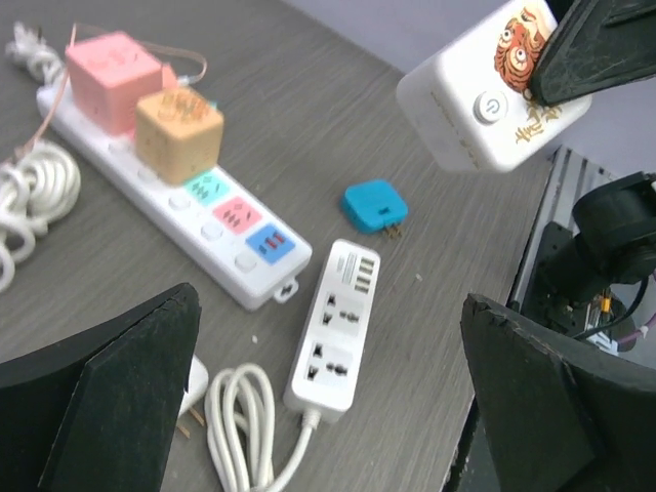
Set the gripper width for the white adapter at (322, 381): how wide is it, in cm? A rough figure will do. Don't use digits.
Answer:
five centimetres
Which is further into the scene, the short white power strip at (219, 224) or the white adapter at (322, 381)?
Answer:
the short white power strip
